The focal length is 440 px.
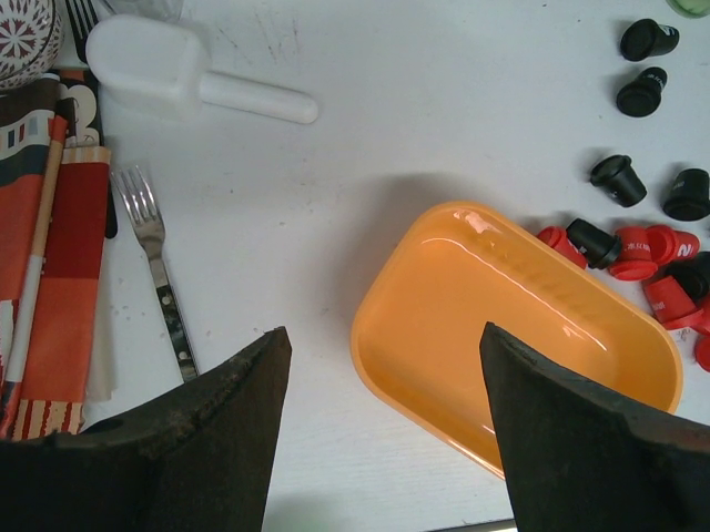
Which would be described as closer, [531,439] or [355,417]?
[531,439]

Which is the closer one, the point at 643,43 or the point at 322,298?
the point at 322,298

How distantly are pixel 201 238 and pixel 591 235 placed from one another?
0.335 meters

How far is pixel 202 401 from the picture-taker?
3.36 inches

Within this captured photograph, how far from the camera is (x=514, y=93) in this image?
1.344 feet

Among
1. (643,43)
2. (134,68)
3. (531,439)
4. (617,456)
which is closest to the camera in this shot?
(617,456)

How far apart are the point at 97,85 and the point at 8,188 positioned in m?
0.108

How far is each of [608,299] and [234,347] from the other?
0.992ft

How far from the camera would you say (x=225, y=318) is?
0.361m

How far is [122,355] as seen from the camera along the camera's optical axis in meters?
0.349

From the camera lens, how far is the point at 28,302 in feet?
1.042

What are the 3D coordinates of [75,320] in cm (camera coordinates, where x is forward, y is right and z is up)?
(32.4, -21.0, -4.0)

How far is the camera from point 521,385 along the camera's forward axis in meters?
0.108

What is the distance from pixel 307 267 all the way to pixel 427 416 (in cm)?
15.4

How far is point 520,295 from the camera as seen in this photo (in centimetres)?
38.7

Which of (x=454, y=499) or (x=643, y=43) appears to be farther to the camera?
(x=643, y=43)

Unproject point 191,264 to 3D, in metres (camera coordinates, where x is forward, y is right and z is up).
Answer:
(0.363, -0.137, 0.003)

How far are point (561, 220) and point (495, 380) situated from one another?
322 millimetres

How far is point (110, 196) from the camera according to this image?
0.356m

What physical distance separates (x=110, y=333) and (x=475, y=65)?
40.0cm

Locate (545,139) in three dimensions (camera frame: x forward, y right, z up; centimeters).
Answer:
(40.9, 18.0, 12.2)

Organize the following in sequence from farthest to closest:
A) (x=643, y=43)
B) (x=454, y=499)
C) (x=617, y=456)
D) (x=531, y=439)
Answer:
1. (x=643, y=43)
2. (x=454, y=499)
3. (x=531, y=439)
4. (x=617, y=456)

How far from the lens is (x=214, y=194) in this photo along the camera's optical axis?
0.371 metres
